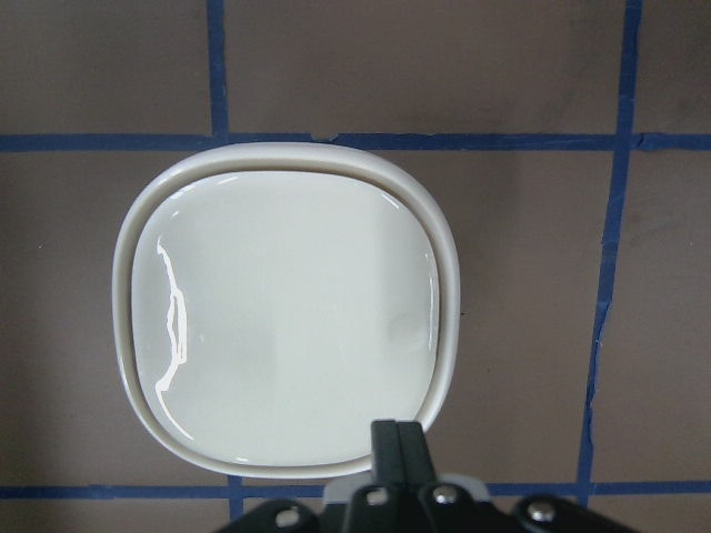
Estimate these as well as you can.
- Between pixel (x=444, y=498) and pixel (x=134, y=440), which is at greater depth?
- pixel (x=134, y=440)
- pixel (x=298, y=371) further than 300 mm from cam
(yes/no)
- no
- What's the camera depth reading for pixel (x=158, y=460)?
- roughly 353 mm
- How far does pixel (x=108, y=338) lie from the point of view of this shot?
- roughly 333 mm
- From the camera's point of view, is pixel (x=613, y=499) more than 700 mm away? (yes/no)
- no
- Pixel (x=370, y=412) is how far from the camera?
- roughly 198 mm
- How far is pixel (x=108, y=338) from pixel (x=613, y=499)?
- roughly 366 mm
